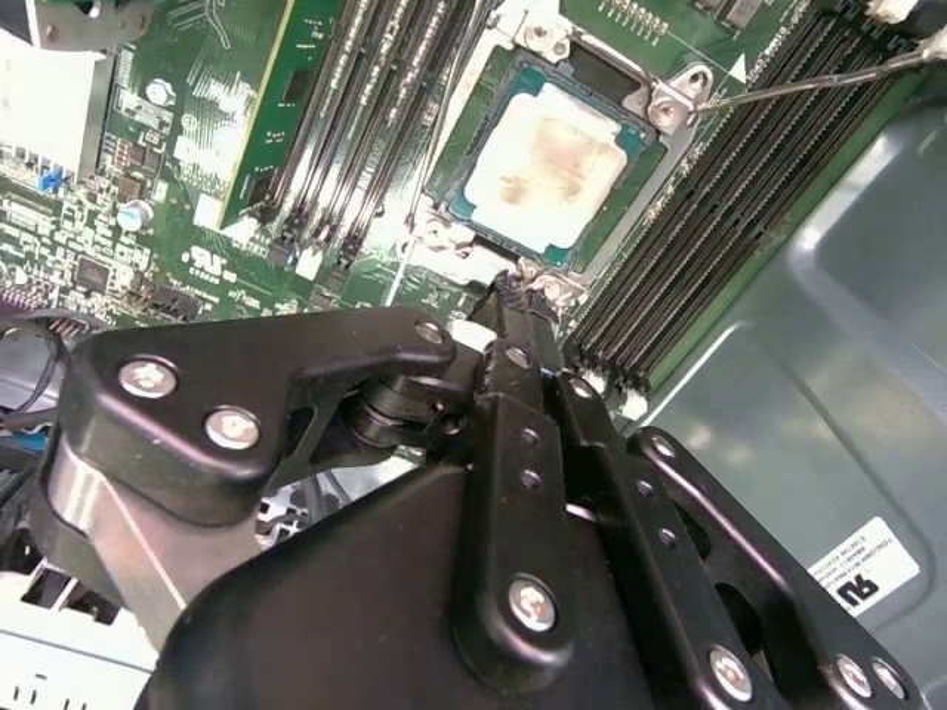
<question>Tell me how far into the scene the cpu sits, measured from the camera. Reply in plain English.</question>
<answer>Estimated at 188mm.</answer>
